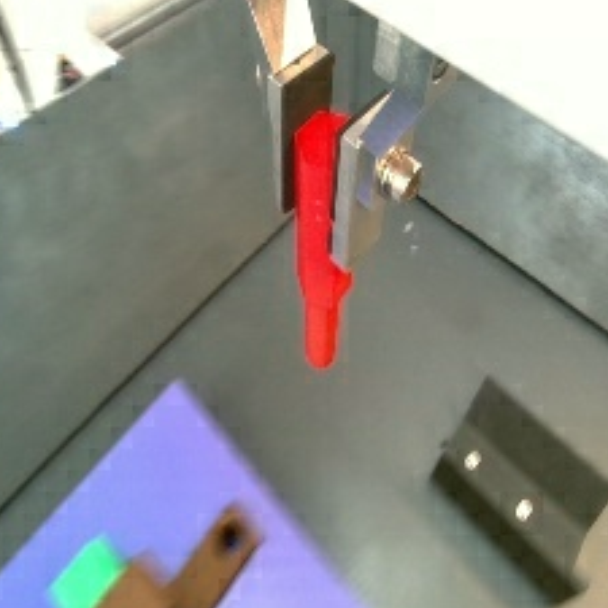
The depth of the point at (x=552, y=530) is 36.3 centimetres.
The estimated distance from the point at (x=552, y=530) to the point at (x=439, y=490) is 9.5 centimetres.
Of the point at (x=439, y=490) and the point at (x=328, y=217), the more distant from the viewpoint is the point at (x=439, y=490).
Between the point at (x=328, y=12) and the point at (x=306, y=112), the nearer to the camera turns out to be the point at (x=306, y=112).
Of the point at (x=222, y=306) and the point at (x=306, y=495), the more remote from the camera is the point at (x=222, y=306).
